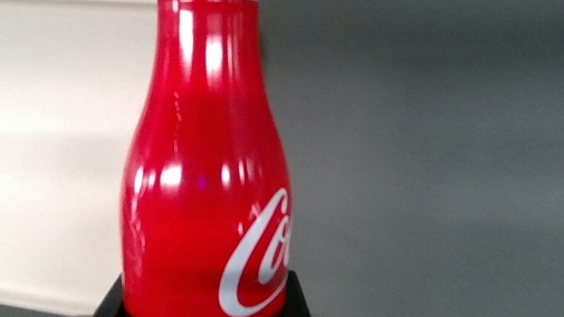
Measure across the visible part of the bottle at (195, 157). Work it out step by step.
Physical size ≈ 4.1 cm
Edges: (127, 157), (284, 157)
Size in the image = 284 - 127 = 157 px
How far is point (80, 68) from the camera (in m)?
0.338
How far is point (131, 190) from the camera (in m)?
0.109
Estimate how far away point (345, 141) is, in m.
0.317
